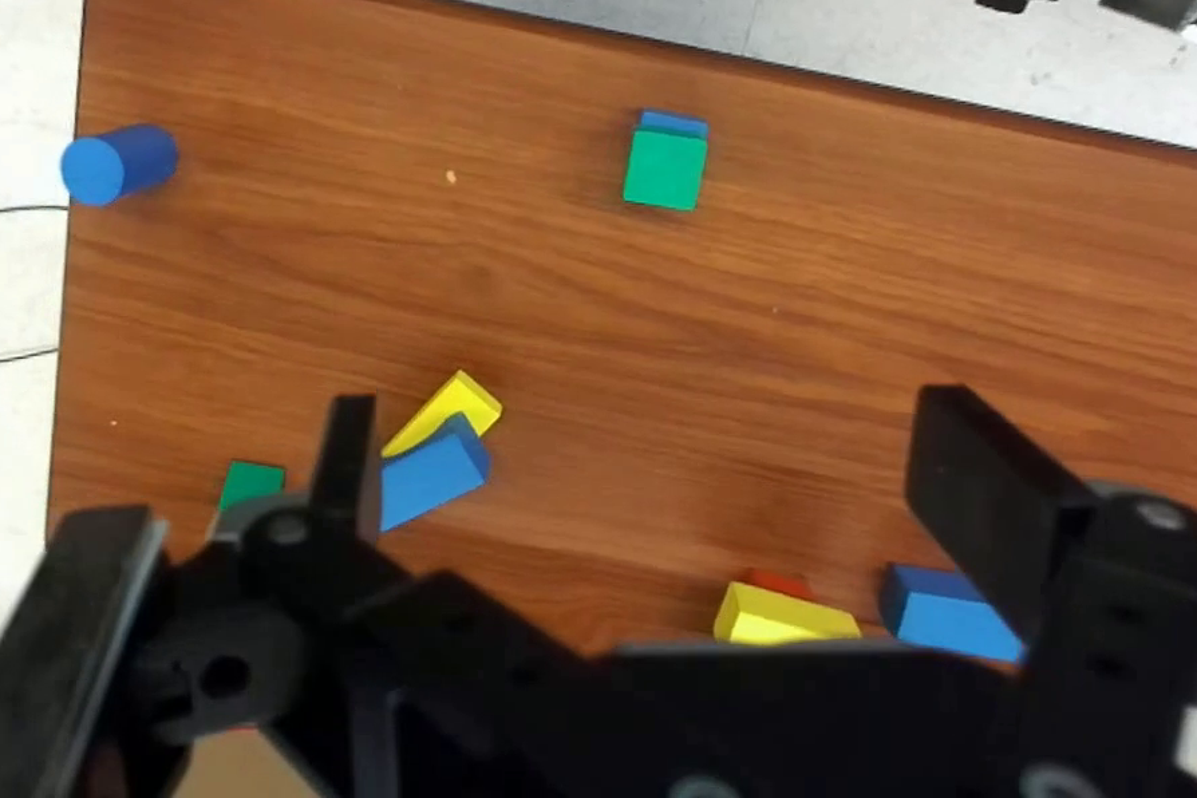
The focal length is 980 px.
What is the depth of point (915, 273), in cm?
46.0
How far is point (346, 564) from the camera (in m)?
0.11
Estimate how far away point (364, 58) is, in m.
0.46
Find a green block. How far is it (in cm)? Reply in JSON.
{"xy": [664, 164], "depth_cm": 39.9}
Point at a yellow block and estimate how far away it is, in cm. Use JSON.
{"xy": [462, 398], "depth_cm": 48.9}
